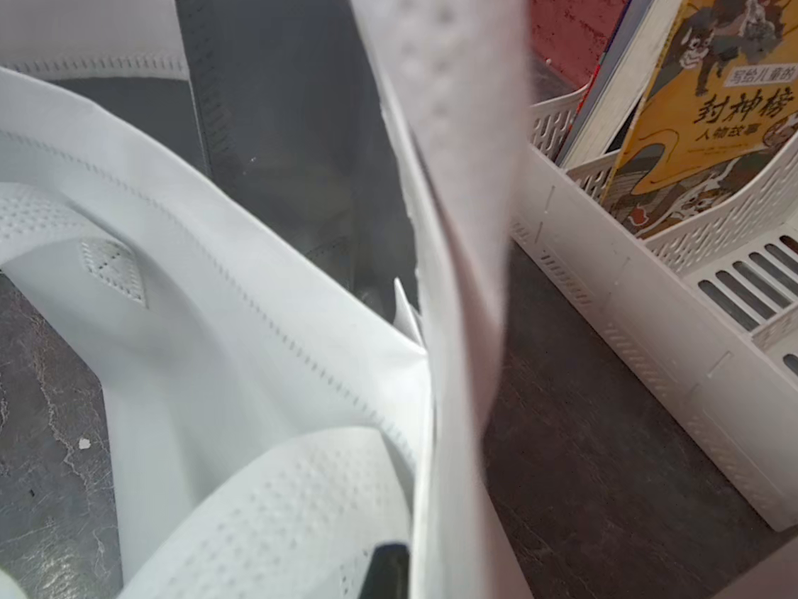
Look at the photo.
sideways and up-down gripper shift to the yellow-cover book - right by 21.7 cm; up by 8.8 cm
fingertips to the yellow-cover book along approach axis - 25.5 cm
